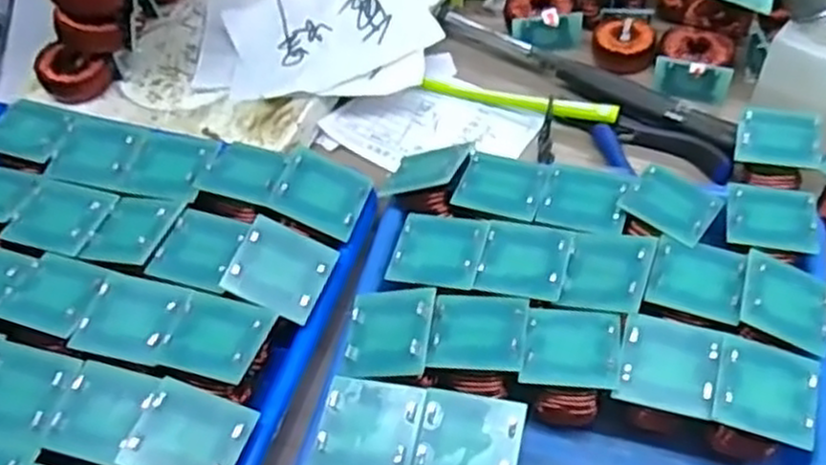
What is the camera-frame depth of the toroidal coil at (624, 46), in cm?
53.5
